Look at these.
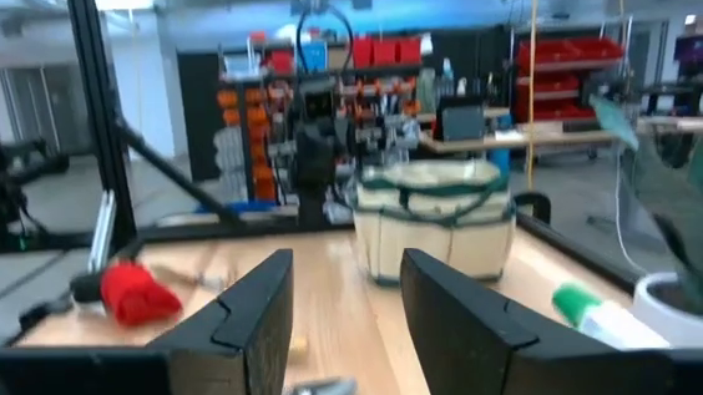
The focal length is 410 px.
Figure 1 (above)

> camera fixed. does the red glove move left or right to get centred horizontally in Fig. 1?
right
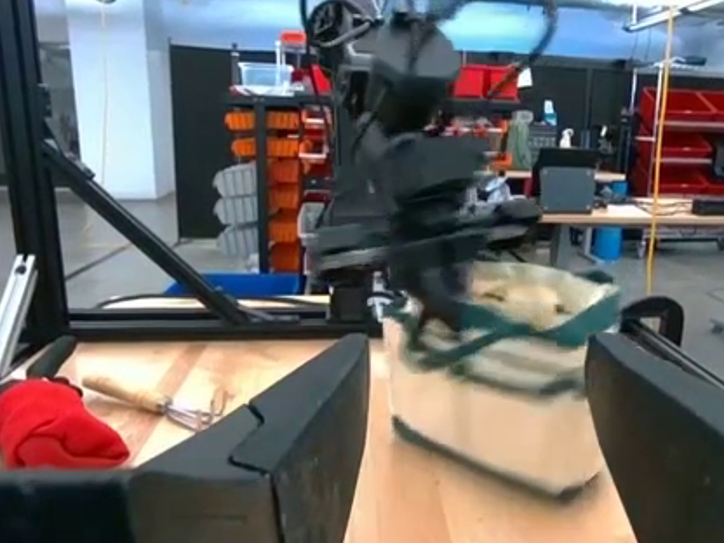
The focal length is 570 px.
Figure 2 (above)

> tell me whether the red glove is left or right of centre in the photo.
left
